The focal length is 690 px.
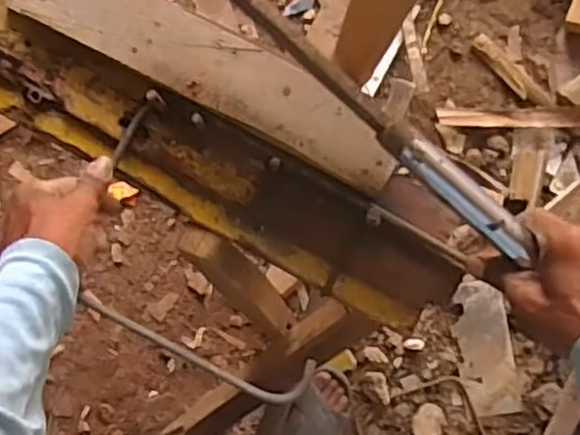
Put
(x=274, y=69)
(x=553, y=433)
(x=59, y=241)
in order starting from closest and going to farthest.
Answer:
(x=59, y=241) → (x=274, y=69) → (x=553, y=433)

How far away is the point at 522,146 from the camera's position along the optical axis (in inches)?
52.64

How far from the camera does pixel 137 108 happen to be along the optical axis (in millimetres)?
548

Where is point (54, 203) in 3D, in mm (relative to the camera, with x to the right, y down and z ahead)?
(-165, -10, 475)

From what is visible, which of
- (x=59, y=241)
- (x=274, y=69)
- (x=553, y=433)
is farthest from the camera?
(x=553, y=433)

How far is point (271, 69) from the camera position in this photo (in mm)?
533

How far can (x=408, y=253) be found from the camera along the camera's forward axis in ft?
1.80

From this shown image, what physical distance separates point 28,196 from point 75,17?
6.00 inches

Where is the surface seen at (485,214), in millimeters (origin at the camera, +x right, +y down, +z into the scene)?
(136, -3, 497)

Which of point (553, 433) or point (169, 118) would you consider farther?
point (553, 433)

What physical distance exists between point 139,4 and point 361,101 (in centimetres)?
19.6

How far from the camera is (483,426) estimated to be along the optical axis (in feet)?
4.35

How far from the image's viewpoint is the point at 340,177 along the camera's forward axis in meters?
0.53

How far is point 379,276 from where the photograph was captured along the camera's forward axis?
1.810 ft

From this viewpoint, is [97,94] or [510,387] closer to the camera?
[97,94]

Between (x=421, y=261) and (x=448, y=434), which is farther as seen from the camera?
(x=448, y=434)

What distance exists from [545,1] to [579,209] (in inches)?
16.20

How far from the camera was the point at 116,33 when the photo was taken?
21.02 inches

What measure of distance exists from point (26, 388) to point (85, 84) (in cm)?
25.0

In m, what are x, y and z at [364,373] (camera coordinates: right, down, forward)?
(0.135, 0.289, 1.323)

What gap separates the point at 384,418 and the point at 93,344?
563 millimetres

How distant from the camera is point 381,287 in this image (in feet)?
1.81

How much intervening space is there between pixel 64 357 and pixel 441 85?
0.90m
